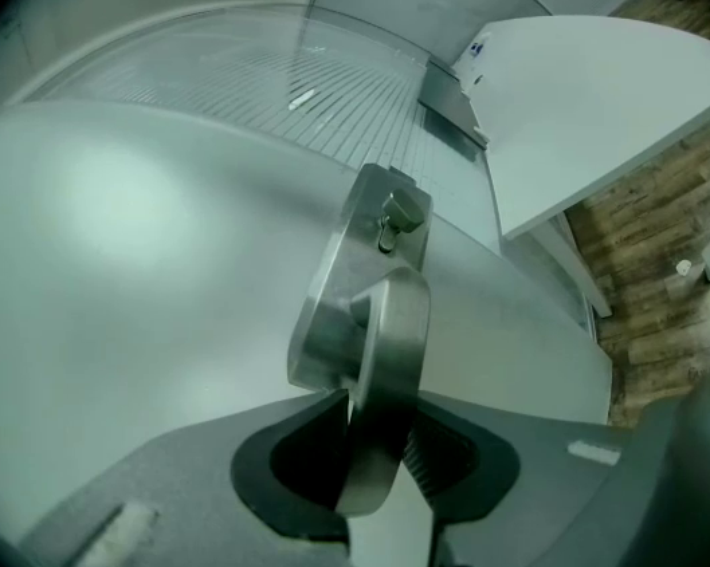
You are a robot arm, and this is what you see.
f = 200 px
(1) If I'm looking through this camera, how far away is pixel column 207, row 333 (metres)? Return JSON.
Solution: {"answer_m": 0.148}
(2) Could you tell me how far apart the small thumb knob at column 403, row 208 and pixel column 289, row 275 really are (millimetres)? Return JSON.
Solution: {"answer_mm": 122}
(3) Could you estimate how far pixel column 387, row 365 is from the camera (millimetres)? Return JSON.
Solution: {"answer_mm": 86}
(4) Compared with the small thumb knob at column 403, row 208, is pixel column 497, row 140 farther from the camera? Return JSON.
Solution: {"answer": true}
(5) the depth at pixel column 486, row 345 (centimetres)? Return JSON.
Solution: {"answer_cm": 27.4}
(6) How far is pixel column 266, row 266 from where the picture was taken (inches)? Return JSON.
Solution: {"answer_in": 7.3}
